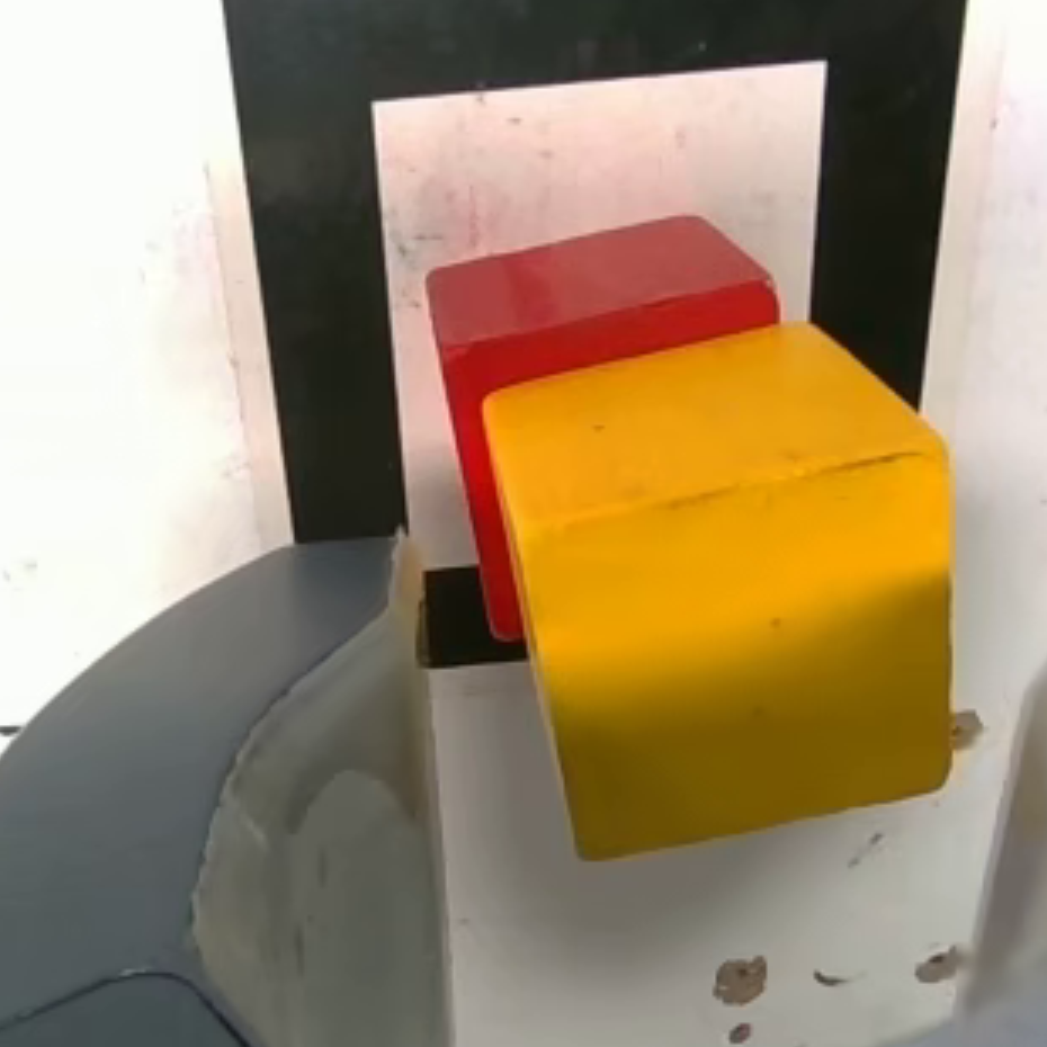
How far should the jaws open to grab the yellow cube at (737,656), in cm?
4.1

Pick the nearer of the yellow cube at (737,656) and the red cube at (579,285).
yellow cube

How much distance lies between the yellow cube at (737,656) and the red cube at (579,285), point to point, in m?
0.060

